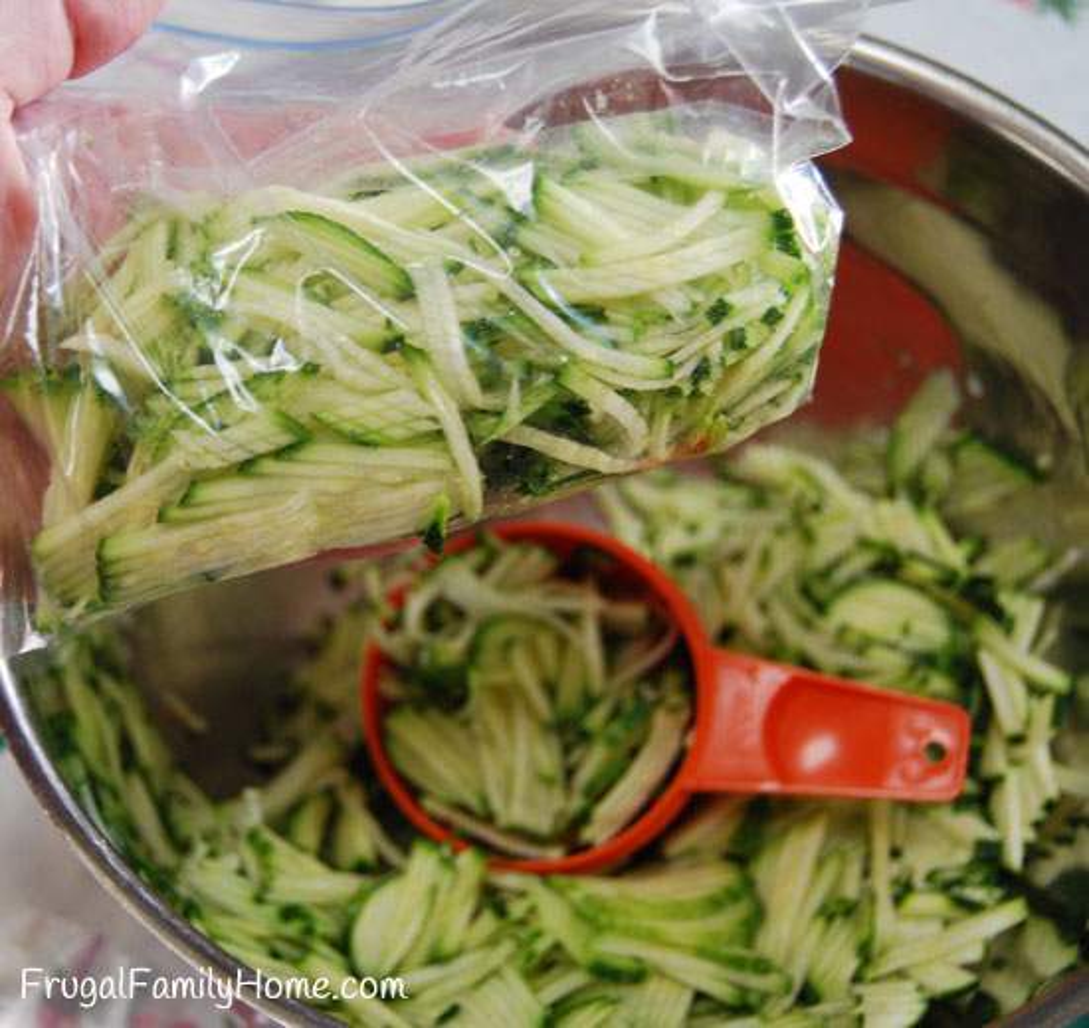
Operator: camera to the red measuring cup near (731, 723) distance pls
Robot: It's about 51.5 cm away.
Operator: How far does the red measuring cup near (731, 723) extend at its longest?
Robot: That's around 15.0 cm.
